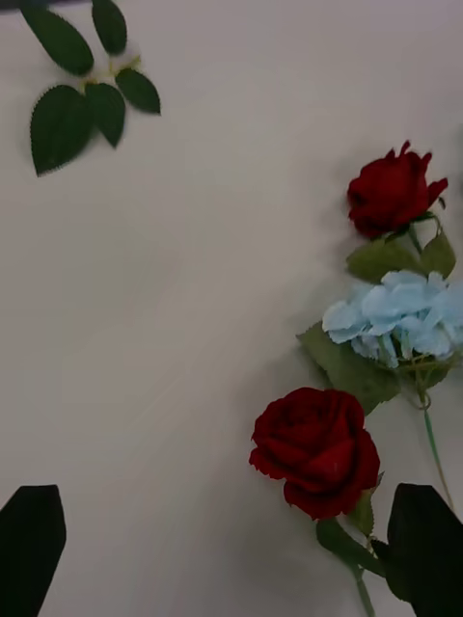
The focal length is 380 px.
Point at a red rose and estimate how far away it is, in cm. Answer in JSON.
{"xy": [319, 448], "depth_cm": 24.4}
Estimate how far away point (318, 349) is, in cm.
30.5
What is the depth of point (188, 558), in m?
0.265
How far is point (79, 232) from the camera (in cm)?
29.3
